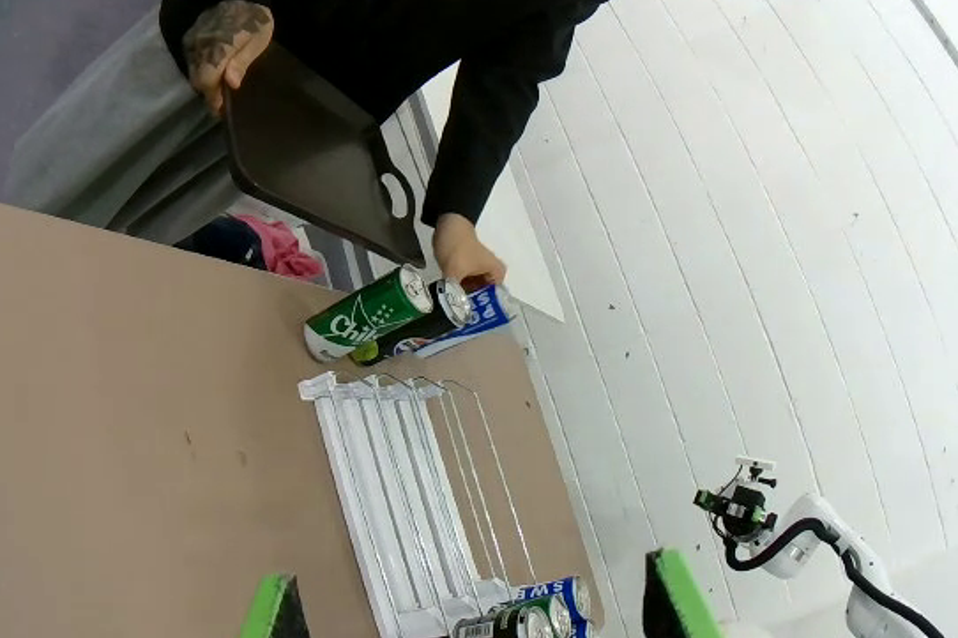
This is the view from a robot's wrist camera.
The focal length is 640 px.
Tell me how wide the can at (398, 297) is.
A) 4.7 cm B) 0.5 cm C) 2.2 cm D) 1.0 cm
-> A) 4.7 cm
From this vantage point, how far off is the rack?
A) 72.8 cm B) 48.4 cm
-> A) 72.8 cm
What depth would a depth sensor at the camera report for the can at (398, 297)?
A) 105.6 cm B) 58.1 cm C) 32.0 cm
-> B) 58.1 cm
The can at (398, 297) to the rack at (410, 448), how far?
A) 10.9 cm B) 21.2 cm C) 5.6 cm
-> B) 21.2 cm
